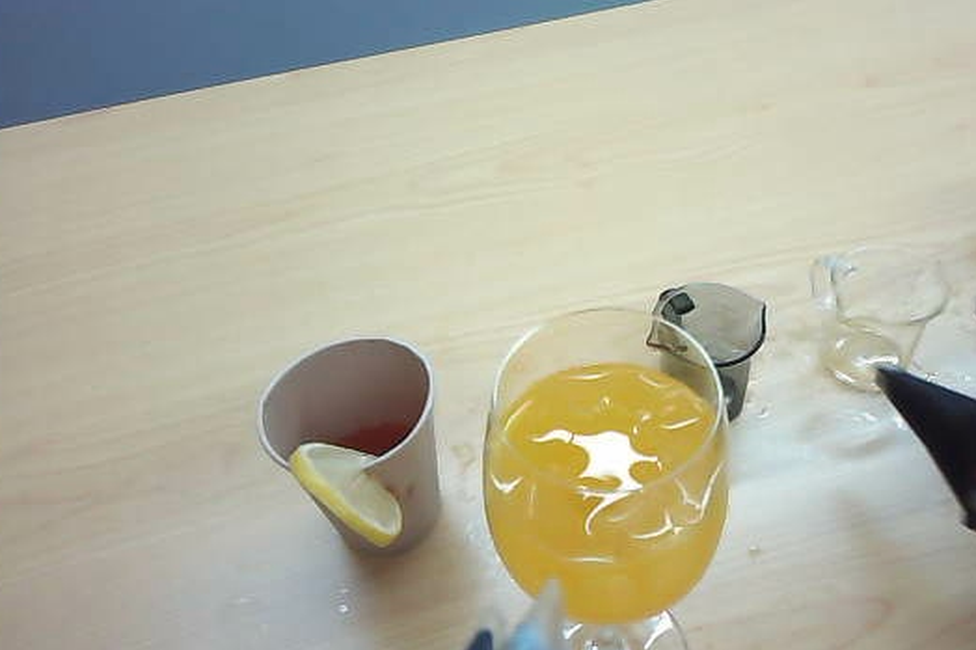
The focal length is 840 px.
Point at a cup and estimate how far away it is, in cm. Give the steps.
Location: (876, 293)
Edges: (821, 324), (943, 309)
Apparent size = sqrt((943 - 821)^2 + (324 - 309)^2) = 123 px
True size ≈ 7.5 cm
Distance from the camera = focal length * true size / apparent size = 840 * 7.5 / 123 = 51.2 cm
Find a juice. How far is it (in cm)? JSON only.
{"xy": [608, 488], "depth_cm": 22.2}
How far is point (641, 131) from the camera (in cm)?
64.6
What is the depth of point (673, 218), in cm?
58.0
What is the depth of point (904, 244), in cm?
55.6
